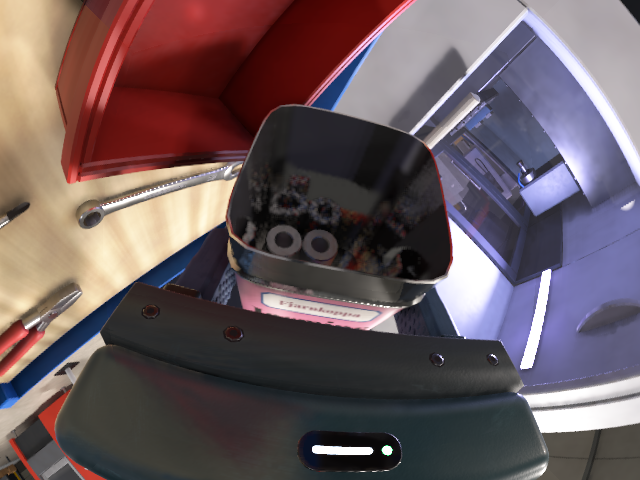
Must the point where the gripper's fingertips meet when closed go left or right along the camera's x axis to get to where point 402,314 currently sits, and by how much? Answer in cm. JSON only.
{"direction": "right", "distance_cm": 3.5}

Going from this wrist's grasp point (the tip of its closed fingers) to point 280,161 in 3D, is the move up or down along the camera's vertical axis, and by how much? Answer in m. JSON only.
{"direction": "up", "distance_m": 0.038}

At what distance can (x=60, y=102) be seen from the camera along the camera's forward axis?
6.4cm

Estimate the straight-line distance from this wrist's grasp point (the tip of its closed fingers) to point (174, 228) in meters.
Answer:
0.200

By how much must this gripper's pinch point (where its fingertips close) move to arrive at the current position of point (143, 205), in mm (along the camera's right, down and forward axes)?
(-147, -27, 44)

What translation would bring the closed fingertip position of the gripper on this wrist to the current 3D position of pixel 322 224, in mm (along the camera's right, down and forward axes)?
(1, -9, 31)

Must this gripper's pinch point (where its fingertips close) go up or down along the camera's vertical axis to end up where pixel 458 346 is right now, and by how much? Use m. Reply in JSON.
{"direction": "down", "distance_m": 0.032}

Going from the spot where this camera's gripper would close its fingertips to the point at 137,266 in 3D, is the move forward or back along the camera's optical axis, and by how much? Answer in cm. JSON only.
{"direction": "forward", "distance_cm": 11.6}

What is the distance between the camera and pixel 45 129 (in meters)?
0.077

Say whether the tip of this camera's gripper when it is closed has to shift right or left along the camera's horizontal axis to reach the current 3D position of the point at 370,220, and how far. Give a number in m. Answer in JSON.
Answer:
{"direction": "right", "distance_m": 0.031}

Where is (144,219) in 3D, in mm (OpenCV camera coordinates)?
(-157, -18, 213)

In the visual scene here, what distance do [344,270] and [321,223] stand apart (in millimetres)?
111

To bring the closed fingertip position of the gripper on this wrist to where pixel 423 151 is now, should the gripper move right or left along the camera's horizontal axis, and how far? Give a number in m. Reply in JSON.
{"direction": "right", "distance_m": 0.046}

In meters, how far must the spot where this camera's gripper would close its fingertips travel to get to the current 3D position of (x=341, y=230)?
0.037

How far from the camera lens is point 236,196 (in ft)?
0.272

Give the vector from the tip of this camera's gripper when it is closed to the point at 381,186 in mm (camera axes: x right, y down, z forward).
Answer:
(32, -27, -8)

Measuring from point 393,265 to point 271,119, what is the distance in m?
0.089

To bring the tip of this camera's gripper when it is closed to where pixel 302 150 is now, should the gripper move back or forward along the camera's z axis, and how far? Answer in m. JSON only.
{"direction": "back", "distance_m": 0.022}

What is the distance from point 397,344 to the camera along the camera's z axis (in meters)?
0.065

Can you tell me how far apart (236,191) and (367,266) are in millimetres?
116
